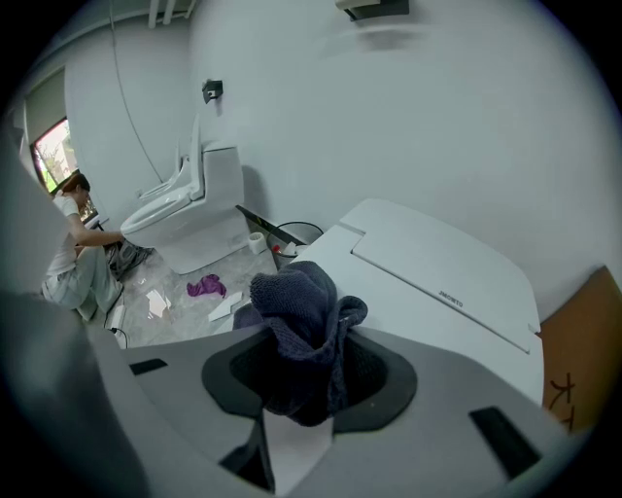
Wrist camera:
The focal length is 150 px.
| spatial distance the lid near column 438, row 282 to the spot at column 431, row 329 | 6.2 cm |
| the spot at column 439, row 271–the spot at column 230, row 238 distance | 98.1 cm |
| the lid near column 438, row 282 distance from lens | 13.9 cm |
